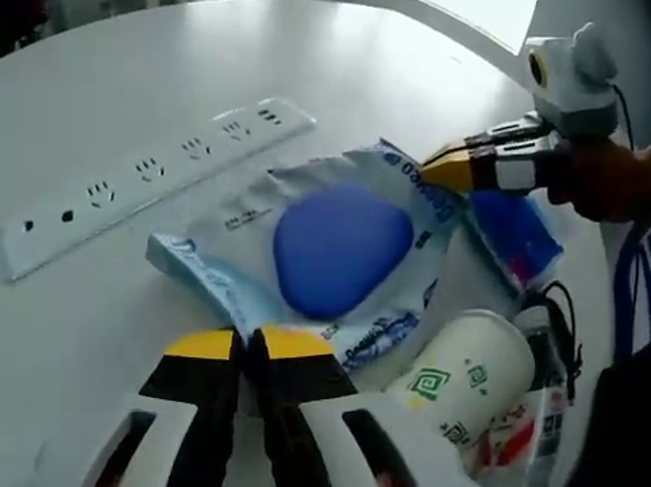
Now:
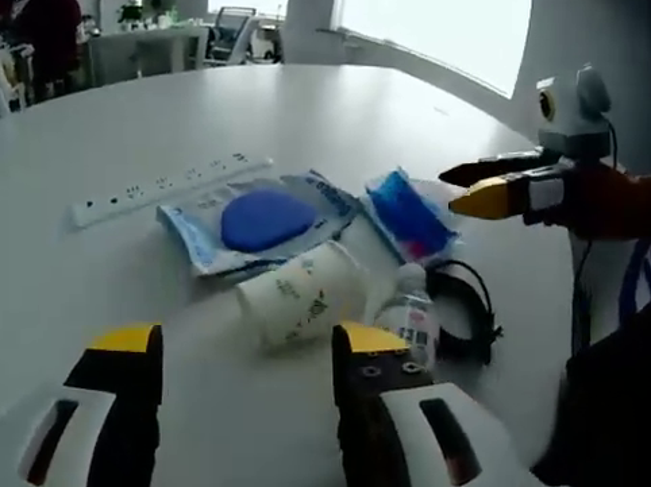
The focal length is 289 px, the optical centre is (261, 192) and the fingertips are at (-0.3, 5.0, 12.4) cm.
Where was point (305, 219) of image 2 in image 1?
[403, 234]
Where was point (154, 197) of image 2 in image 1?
[138, 201]
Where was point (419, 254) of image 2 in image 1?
[523, 275]
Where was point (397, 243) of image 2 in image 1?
[500, 261]
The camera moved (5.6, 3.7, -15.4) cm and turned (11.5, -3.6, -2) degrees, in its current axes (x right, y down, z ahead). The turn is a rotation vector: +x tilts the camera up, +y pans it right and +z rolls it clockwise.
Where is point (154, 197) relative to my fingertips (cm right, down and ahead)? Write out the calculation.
In image 1: (138, 201)
Lens distortion: small
With the camera's turn undone = (138, 201) rotated by (-11.5, 3.6, 2) degrees = (155, 255)
Parallax in y = 255 − 197 = 58 px
Pixels from centre = 255 − 192 = 63 px
Depth = (focal length × move down − pixels from centre × move ahead) / parallax = (289 × 3.7 − 63 × (-15.4)) / 58 = (1069.3 − (-970.2)) / 58 = 2039.5 / 58 = 35.2 cm
Right of the camera ≈ -13.6 cm
Down from the camera ≈ 0.6 cm
From the fingertips = (right, down, depth) − fingertips = (-13.6, 0.6, 35.2) − (-0.3, 5.0, 12.4) = (-13.3, -4.4, 22.8) cm
If I closed now, would that point be between the fingertips? no
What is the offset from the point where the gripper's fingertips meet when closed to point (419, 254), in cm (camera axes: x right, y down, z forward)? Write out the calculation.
In image 1: (523, 275)
Lens distortion: too large to triangulate
Depth by eye ≈ 28.4 cm
Right of the camera ≈ 17.8 cm
Down from the camera ≈ 6.9 cm
From the fingertips = (right, down, depth) − fingertips = (17.8, 6.9, 28.4) − (-0.3, 5.0, 12.4) = (18.1, 1.9, 16.0) cm
If I closed now, would that point be between the fingertips? no
